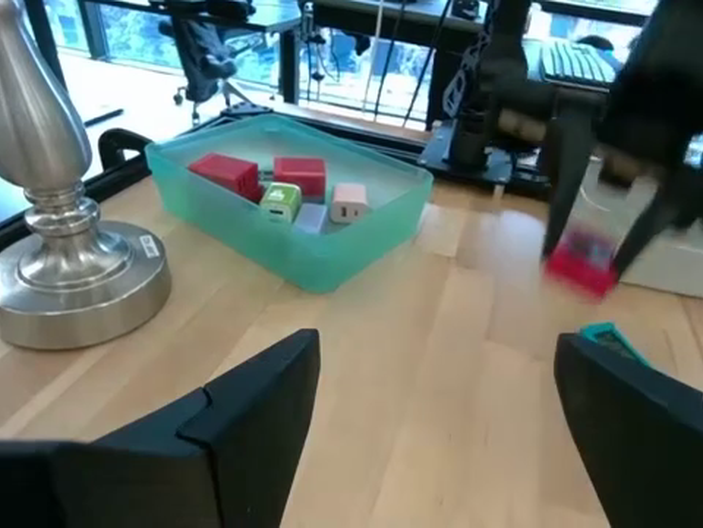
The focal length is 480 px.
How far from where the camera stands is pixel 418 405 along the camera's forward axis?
33.6 centimetres

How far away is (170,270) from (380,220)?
0.197 m

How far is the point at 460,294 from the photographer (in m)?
0.446

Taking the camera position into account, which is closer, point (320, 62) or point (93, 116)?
point (320, 62)

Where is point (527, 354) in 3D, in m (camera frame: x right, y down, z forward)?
(0.148, 0.075, 0.384)

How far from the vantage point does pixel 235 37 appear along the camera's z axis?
2.974 metres

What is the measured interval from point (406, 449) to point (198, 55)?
2.794 meters

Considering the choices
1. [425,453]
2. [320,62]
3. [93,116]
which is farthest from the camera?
[93,116]

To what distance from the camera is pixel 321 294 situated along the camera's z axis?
0.434 meters

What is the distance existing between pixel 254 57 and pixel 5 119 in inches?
118.38

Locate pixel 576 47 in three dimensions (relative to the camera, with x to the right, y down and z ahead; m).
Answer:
(0.554, -0.532, 1.122)

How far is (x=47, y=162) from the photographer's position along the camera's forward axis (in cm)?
32.6

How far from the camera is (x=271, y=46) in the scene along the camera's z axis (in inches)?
117.00

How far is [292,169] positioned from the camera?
0.511m

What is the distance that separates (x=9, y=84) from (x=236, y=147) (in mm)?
292

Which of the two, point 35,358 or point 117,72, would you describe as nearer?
point 35,358

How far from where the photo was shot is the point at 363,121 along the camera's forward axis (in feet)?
2.645

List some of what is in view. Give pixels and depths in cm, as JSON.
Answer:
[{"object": "red clock", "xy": [580, 264], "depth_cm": 23.9}]
